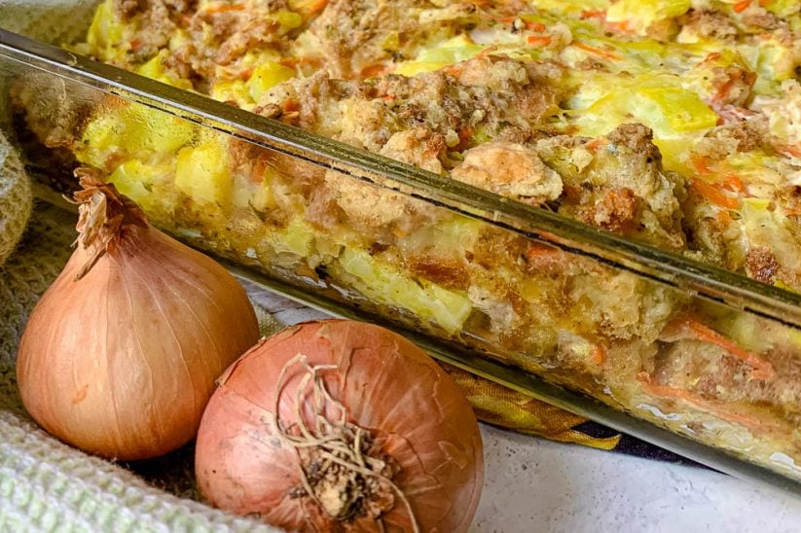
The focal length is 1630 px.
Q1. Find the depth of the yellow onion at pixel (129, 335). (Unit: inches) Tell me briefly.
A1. The z-distance from the camera to the yellow onion at pixel (129, 335) is 16.3 in.

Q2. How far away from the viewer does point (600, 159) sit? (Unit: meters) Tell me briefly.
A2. The depth of point (600, 159) is 0.439 m.

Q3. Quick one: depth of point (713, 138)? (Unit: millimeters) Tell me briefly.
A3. From the viewpoint of this photo, point (713, 138) is 461 mm away.

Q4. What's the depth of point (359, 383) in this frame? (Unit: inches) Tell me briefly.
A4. The z-distance from the camera to point (359, 383) is 15.5 in.

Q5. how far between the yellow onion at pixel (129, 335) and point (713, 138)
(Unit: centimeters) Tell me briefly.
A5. The distance from the yellow onion at pixel (129, 335) to point (713, 138) is 17.3 cm.

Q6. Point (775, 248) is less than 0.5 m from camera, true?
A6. yes

